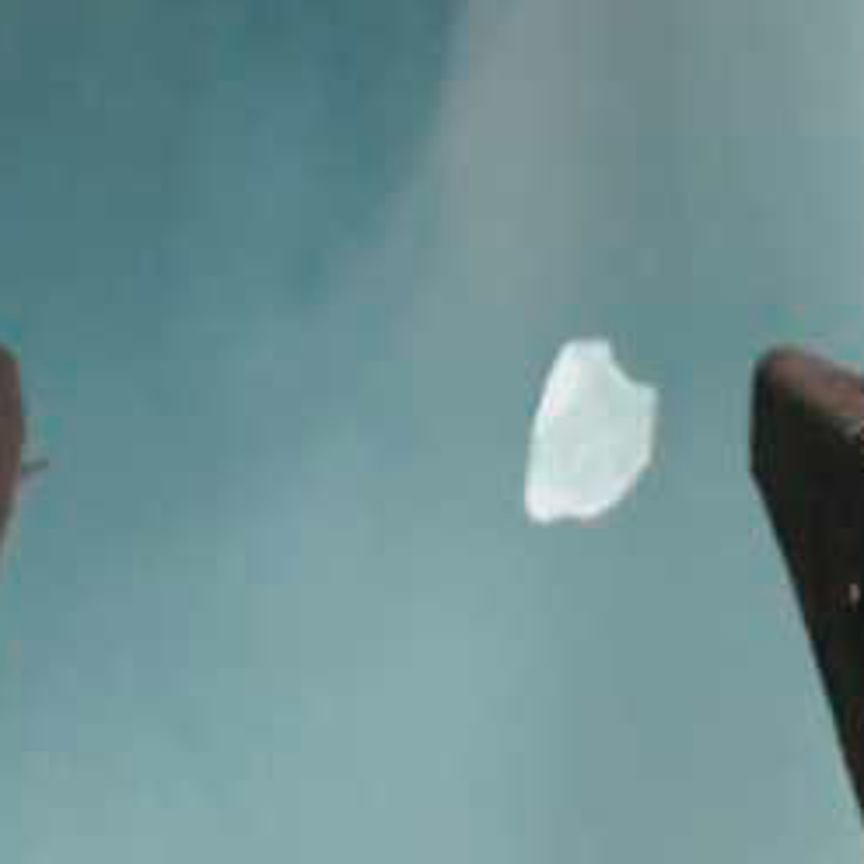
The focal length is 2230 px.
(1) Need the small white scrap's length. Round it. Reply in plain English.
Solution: At full length, the small white scrap measures close to 2 centimeters.
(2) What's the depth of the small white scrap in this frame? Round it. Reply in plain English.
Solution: Seen from the camera, the small white scrap lies at a depth of 23 centimeters.
